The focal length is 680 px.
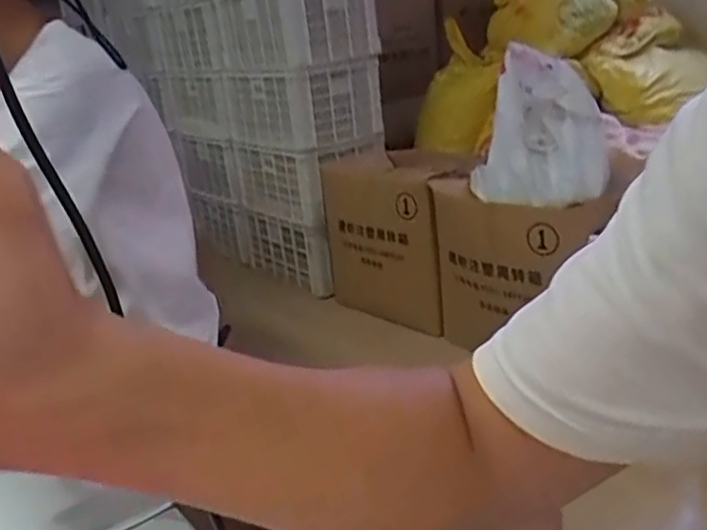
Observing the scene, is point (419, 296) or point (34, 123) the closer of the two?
point (34, 123)

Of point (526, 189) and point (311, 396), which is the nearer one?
point (311, 396)

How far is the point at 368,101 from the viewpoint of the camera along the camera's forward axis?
8.968 ft

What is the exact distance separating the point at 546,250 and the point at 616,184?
329mm

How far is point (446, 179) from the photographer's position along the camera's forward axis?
2.115 metres

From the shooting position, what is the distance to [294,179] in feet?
9.023

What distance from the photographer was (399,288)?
233.3 cm

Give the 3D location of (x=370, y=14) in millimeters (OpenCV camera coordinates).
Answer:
(67, -972, 2672)

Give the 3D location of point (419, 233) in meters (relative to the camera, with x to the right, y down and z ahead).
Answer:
(0.216, -0.102, 2.238)

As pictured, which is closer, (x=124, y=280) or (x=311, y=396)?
(x=311, y=396)

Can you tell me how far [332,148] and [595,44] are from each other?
110.5cm

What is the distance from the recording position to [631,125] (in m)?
2.570

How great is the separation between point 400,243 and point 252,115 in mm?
887

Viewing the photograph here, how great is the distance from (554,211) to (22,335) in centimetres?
174.9

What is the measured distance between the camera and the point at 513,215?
6.081 ft

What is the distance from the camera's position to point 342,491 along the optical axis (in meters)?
0.309

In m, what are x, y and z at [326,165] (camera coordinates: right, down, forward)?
(-0.103, -0.383, 2.653)

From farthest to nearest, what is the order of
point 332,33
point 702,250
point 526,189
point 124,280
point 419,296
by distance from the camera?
point 332,33, point 419,296, point 526,189, point 124,280, point 702,250

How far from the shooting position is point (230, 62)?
2763 mm

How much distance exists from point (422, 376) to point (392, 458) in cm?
6.0

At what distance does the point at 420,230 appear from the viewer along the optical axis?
2239 millimetres

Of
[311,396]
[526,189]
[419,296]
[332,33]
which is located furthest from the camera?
[332,33]

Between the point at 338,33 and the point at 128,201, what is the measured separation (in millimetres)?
1797
